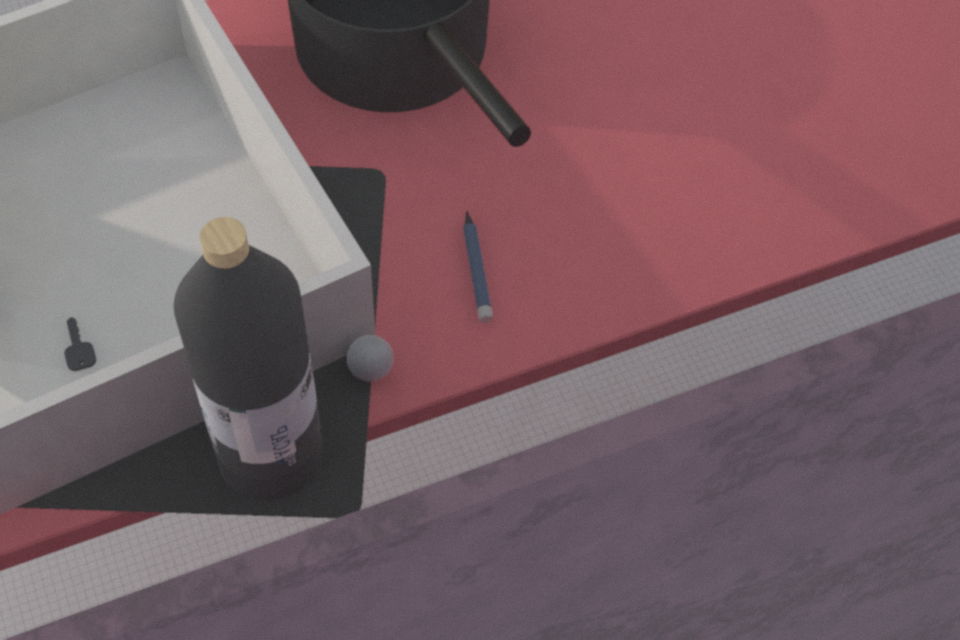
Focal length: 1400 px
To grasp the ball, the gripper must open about four centimetres.
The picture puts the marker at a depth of one hundred twenty-six centimetres.
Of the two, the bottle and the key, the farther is the key.
